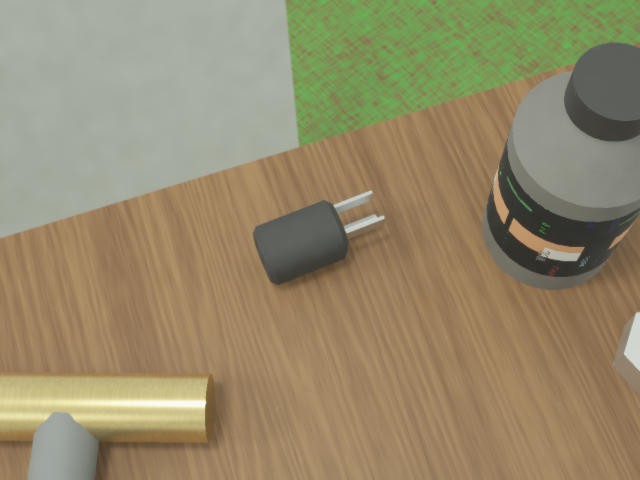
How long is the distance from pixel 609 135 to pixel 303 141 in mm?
1074

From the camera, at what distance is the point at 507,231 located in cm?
36.0

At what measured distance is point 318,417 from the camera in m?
0.36

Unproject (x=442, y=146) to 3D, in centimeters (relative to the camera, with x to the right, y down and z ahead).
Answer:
(5.6, -4.3, 41.3)

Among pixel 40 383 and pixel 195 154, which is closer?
pixel 40 383

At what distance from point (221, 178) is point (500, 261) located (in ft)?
0.42

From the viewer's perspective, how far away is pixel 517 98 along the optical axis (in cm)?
42.3

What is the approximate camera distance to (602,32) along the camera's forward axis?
4.660 ft

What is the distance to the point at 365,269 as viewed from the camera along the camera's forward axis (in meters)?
0.39

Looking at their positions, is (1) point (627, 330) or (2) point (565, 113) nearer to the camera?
(2) point (565, 113)

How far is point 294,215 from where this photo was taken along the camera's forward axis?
0.37 meters

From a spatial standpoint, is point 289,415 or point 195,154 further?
point 195,154

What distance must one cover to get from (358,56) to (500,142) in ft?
3.38

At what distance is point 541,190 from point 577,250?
0.04 meters

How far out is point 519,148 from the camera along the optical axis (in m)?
0.32

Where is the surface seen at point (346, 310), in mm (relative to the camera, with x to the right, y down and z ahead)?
(11, 30, 382)

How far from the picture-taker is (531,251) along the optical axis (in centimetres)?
35.6
